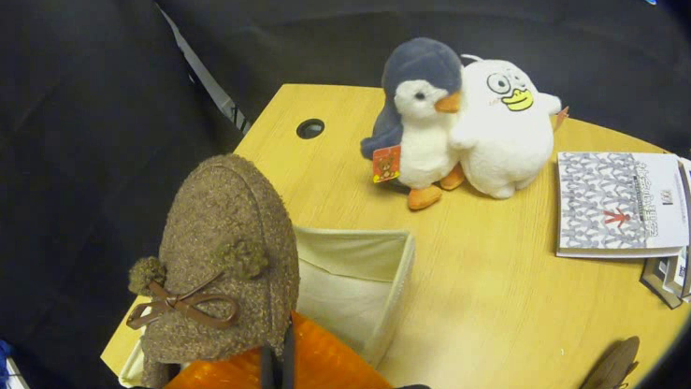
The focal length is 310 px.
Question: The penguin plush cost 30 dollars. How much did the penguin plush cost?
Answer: It cost 30 dollars.

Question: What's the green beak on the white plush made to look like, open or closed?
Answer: The white plush's beak is yellow, not green.

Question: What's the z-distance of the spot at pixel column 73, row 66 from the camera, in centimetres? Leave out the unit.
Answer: 44.8

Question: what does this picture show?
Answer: It shows a wooden table with plush toys, books and a fabric bin, and a brown fuzzy slipper-like item up close.

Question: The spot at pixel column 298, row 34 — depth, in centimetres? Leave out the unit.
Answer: 59.5

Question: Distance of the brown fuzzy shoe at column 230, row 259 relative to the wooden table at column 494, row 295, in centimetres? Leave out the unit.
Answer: 34.0

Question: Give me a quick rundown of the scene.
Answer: A light wooden table holds two plush toys, a cream fabric bin and some books, with black material behind it. In the foreground there's a brown fuzzy slipper-like item with pom-poms and a bow, next to something orange at the bottom edge.

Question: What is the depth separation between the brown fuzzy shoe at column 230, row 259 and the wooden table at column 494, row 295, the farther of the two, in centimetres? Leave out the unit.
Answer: 21.7

